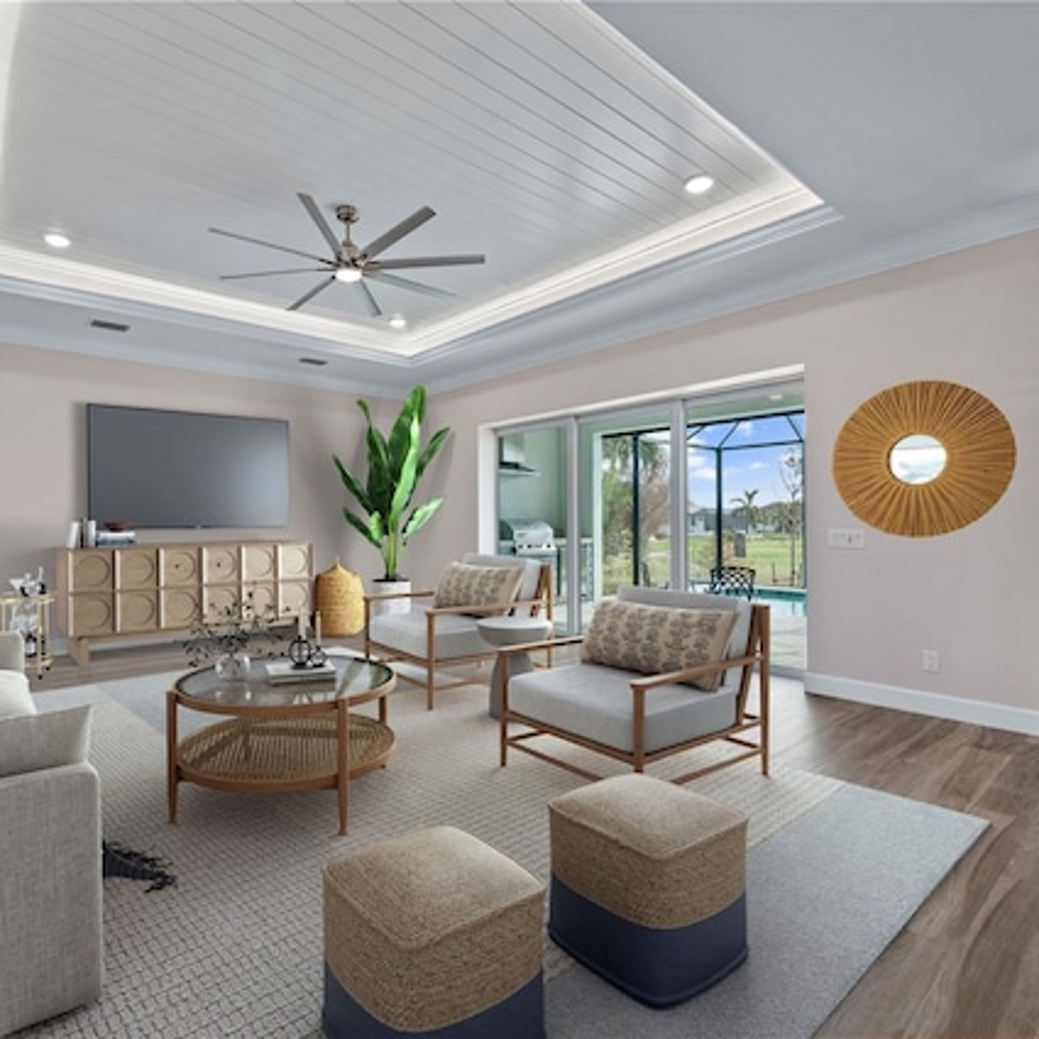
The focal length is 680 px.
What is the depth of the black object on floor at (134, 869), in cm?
220.7
